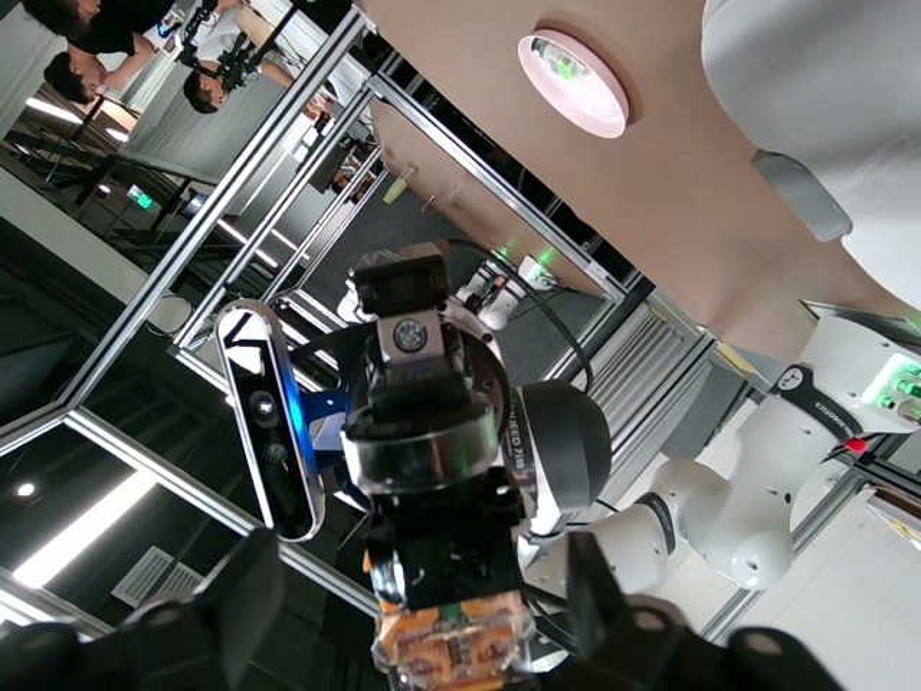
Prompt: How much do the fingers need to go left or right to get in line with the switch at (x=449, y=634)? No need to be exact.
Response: 5 millimeters right

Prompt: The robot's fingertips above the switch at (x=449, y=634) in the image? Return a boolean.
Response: true

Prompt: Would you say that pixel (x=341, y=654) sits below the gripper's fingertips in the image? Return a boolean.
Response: true

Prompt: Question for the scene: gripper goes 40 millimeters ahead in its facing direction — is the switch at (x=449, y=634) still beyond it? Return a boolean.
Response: true

